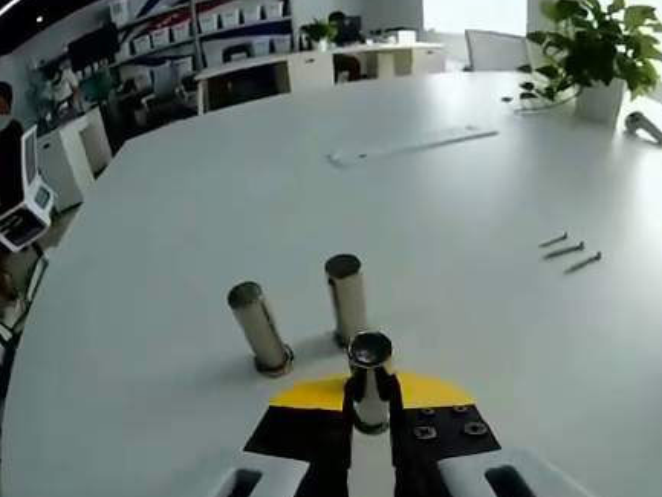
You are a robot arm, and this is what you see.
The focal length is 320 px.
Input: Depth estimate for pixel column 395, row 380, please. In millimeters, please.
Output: I'd estimate 101 millimeters.
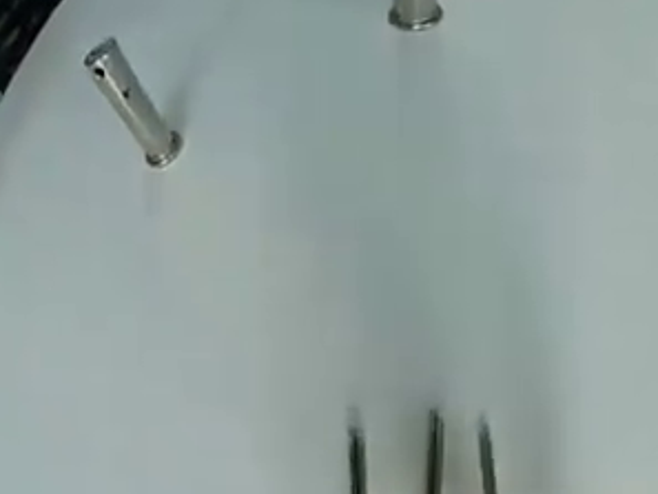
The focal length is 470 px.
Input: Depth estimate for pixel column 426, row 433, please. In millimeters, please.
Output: I'd estimate 125 millimeters.
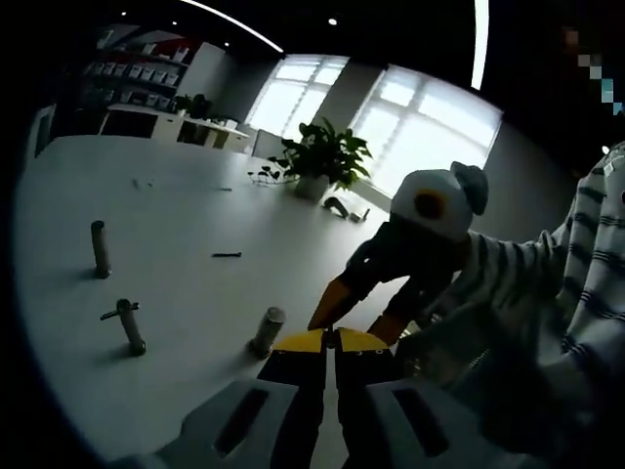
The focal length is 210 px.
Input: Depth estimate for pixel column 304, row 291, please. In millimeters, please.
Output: I'd estimate 331 millimeters.
